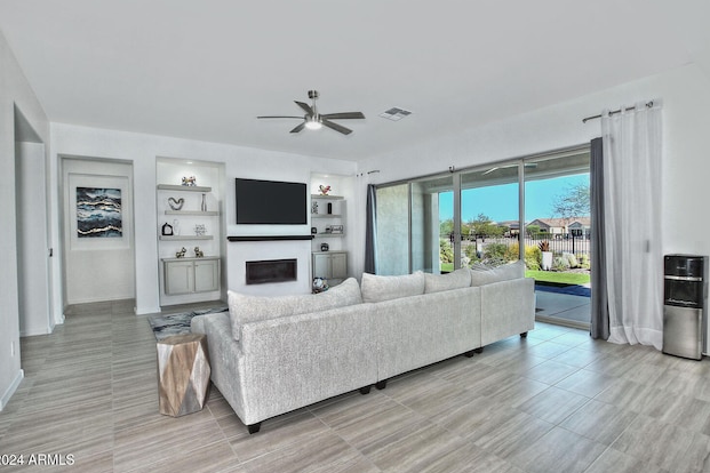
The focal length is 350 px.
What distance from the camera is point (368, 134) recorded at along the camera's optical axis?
5.81 m

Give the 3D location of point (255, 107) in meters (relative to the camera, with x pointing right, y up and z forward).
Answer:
(-1.28, 1.65, 4.49)

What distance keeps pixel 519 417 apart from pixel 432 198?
4777mm

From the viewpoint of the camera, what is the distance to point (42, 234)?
4.43 meters

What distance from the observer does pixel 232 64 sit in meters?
3.36

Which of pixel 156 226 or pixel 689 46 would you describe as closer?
pixel 689 46

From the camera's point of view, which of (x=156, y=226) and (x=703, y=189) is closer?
(x=703, y=189)

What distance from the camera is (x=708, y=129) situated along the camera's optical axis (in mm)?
3324

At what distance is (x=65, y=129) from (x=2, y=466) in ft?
15.9

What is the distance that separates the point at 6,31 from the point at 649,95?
5960mm

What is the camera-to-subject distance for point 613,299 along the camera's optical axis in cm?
385

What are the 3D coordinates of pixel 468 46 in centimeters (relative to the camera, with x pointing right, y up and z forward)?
(100, 168, 307)

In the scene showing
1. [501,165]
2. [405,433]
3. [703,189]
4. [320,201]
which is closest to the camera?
[405,433]

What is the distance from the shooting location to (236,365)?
6.98ft

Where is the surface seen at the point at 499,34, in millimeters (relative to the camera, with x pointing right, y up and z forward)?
(1196, 1674, 2894)

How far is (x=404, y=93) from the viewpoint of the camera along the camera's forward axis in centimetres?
410

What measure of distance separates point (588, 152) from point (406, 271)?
388 cm

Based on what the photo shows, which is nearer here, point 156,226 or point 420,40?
point 420,40

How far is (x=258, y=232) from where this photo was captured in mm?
6604

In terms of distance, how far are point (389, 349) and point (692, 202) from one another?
337 cm

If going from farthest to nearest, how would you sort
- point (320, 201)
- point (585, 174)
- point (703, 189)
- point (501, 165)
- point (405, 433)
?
point (320, 201)
point (501, 165)
point (585, 174)
point (703, 189)
point (405, 433)

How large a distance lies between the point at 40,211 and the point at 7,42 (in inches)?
88.6

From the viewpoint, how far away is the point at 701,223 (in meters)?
3.38
